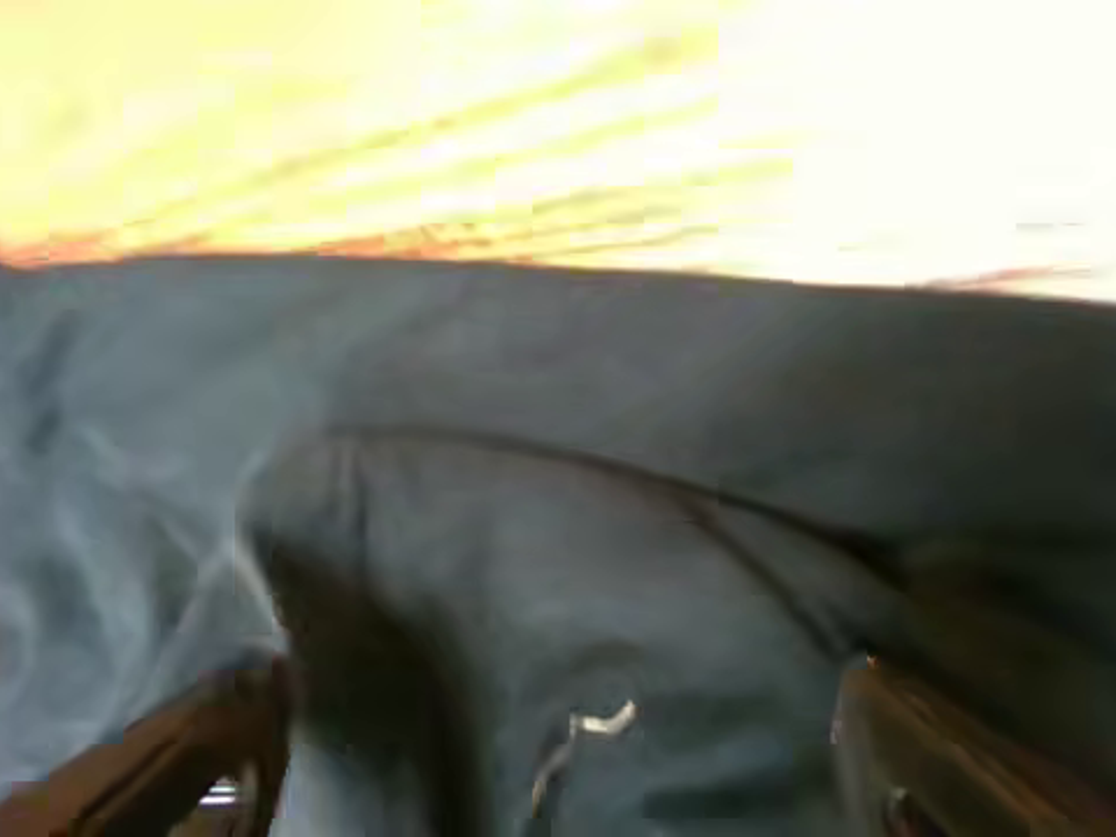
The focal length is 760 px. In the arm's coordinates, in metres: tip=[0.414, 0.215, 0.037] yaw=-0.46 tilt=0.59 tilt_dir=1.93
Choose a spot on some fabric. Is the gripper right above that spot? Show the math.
Fabric: at (566, 496)
Where the gripper would land: (666, 606)
Offset right in the image ≈ -0.020 m
Offset up in the image ≈ 0.018 m
Image right, in the arm's axes = (cos(yaw), sin(yaw)) = (cos(-0.46), sin(-0.46)) = (0.896, -0.444)
Image up, in the arm's axes = (-sin(yaw), cos(yaw)) = (0.444, 0.896)
Move = offset right × image right + offset up × image up = -0.020 × (0.896, -0.444) + 0.018 × (0.444, 0.896) = (-0.010, 0.025) m
Target = tip + move = (0.414, 0.215) + (-0.010, 0.025) = (0.404, 0.240) m
Length of the move = √((-0.010)² + 0.025²) = 0.027 m
Lined up (within 0.02 m)? 0.027 ≥ 0.02, so no
